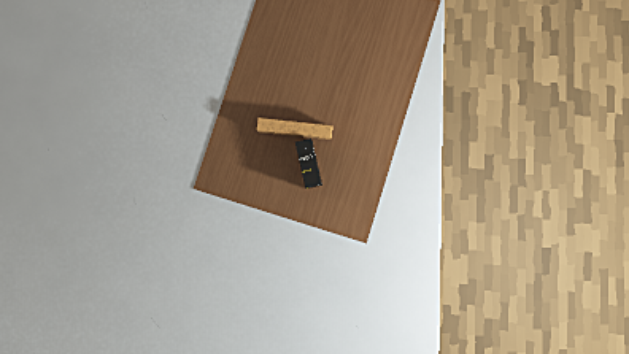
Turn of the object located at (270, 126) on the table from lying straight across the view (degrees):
6°
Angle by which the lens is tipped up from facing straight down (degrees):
3°
